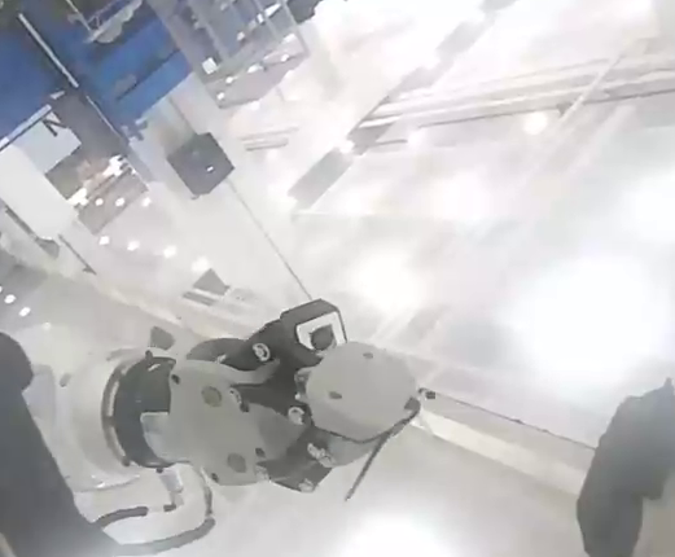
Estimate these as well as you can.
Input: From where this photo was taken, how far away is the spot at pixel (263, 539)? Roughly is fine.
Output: roughly 13 feet
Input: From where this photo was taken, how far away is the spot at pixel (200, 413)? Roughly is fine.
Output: roughly 1 foot
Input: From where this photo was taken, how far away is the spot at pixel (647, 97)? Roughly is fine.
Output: roughly 15 feet
